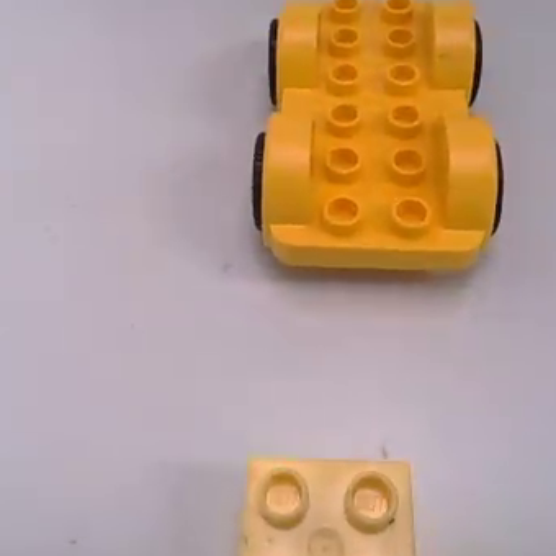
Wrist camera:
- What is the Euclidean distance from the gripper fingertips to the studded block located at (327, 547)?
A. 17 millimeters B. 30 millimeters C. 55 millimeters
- B
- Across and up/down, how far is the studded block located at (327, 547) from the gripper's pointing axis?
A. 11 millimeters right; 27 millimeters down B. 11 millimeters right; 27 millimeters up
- A
